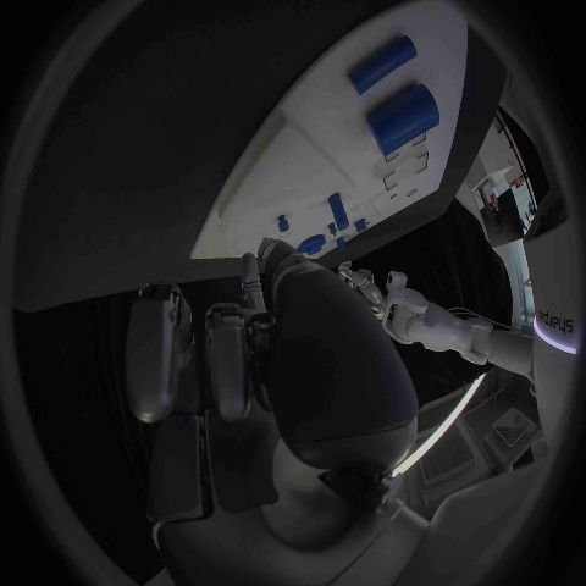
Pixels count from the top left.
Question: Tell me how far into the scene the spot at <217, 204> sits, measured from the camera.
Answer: 15.9 cm

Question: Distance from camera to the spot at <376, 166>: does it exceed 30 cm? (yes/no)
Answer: no

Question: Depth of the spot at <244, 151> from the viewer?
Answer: 11.9 cm

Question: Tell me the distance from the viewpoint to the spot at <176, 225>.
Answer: 16.7 cm

